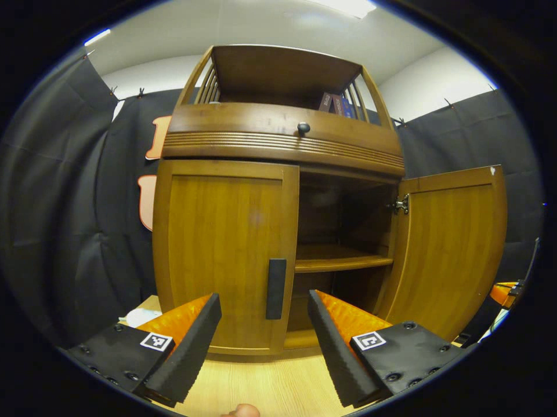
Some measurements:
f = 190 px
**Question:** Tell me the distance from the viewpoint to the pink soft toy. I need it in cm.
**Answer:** I can't find the pink soft toy in this picture.

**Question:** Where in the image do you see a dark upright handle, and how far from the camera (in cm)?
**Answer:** [275, 288], 31.0 cm

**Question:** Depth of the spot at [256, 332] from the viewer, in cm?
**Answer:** Roughly 32.1 cm.

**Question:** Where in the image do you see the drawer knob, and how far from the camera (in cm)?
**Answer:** [303, 127], 34.3 cm

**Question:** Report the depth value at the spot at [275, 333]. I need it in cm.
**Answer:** Roughly 32.8 cm.

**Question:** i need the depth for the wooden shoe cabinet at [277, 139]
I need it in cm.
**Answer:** Roughly 35.2 cm.

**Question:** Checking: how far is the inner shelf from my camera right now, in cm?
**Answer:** Roughly 43.1 cm.

